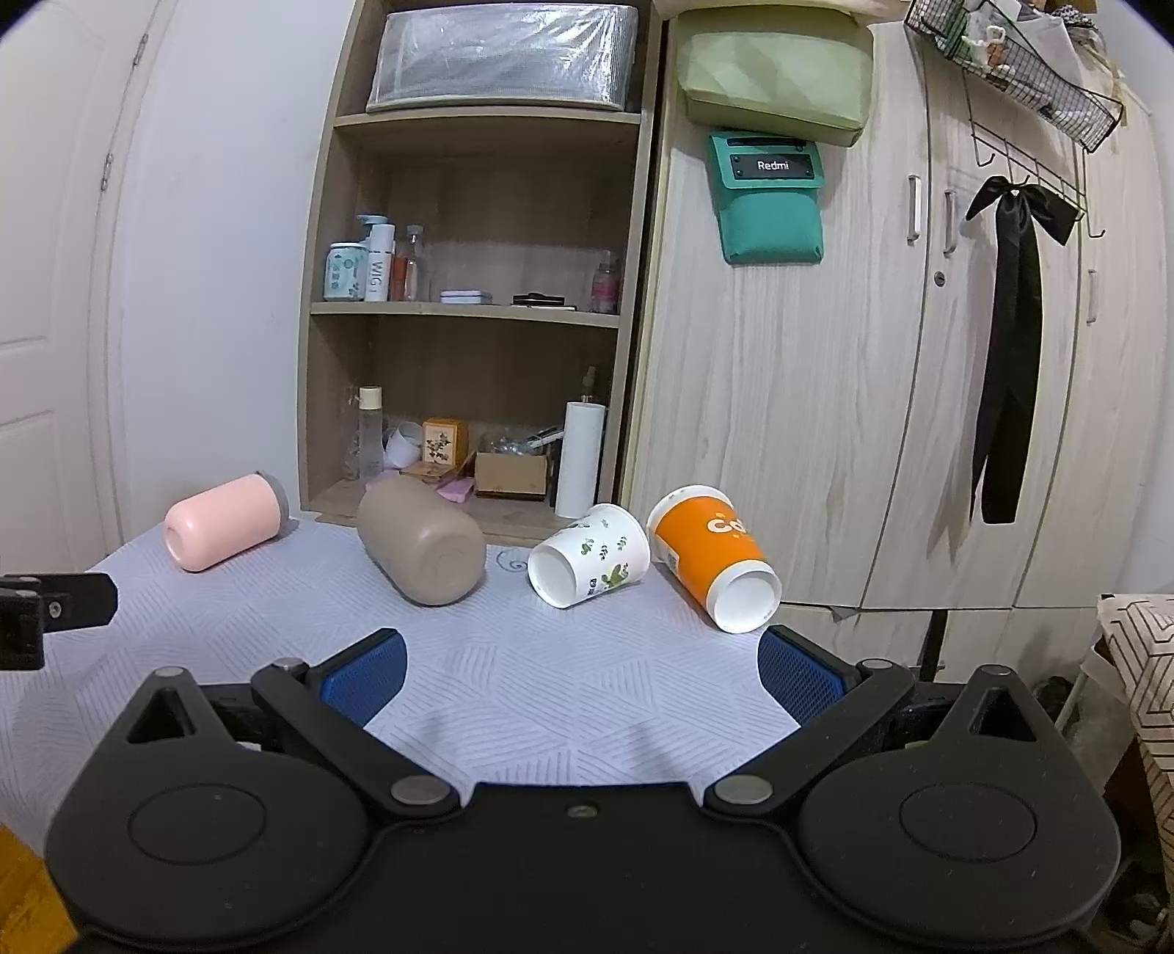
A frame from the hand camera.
- closer one? the orange cup at (698, 534) / the wardrobe at (821, 392)
- The orange cup.
- Not the pixel distance, the real one: how far is the white cup at (596, 555) from the orange cup at (698, 534)? Use cm.
- About 9.1 cm.
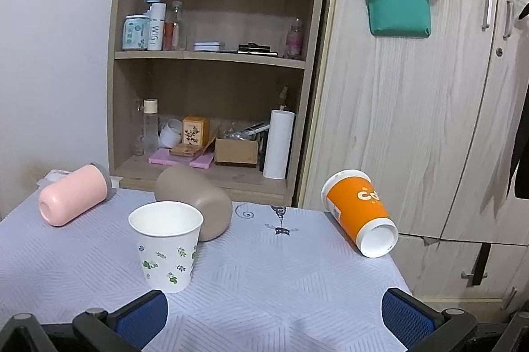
- closer one? the wardrobe at (425, 116) / the cloth at (281, 303)
- The cloth.
- Not the pixel distance, the real one: how far is the orange paper cup at (350, 196) from the wardrobe at (425, 116)? Use cm.
- About 33.8 cm.
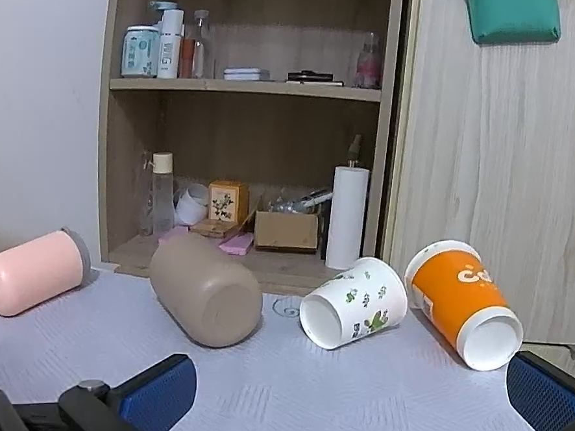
- closer one? the white cup at (364, 300) / the wardrobe at (559, 156)
- The white cup.
- Not the pixel distance, the real one: how far is the white cup at (364, 300) from the wardrobe at (559, 156)? Use cm.
- About 42.0 cm.
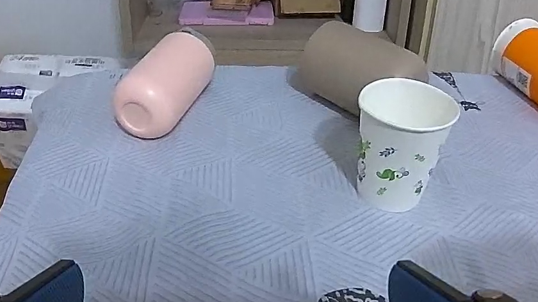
- closer one? the white cup at (404, 158) / the pink cup at (155, 94)
- The white cup.
- Not the pixel distance, the real one: how far is the white cup at (404, 158) from the pink cup at (155, 94)? Use cm.
- About 19.6 cm.
